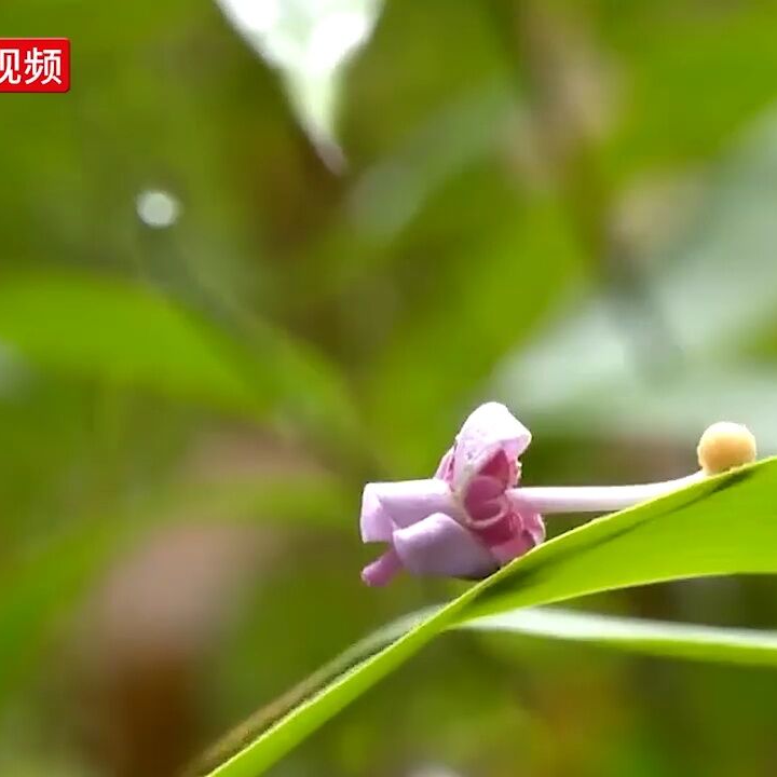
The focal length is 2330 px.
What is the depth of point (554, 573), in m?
0.13
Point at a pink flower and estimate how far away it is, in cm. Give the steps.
Position in the image: (486, 502)
Edges: (364, 532), (751, 438)
Apparent size = sqrt((751 - 364)^2 + (532 - 438)^2) = 398 px
Actual size: about 2.4 cm
Depth = focal length * actual size / apparent size = 2330 * 2.4 / 398 = 14.1 cm
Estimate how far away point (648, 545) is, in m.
0.13
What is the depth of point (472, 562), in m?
0.14
